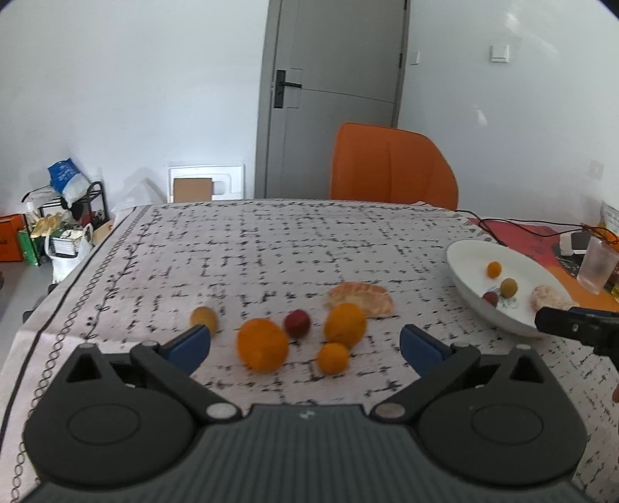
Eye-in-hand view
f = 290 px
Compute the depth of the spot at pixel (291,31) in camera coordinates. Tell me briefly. Estimated at 127.7cm.
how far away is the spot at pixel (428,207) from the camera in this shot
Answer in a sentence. That's 61.2cm.
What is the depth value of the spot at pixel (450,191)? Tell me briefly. About 85.1cm from the camera.
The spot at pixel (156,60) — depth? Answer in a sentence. I'd say 119.3cm.
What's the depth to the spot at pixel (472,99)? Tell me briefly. About 101.0cm.
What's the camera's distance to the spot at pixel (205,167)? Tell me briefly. Close to 158.4cm.
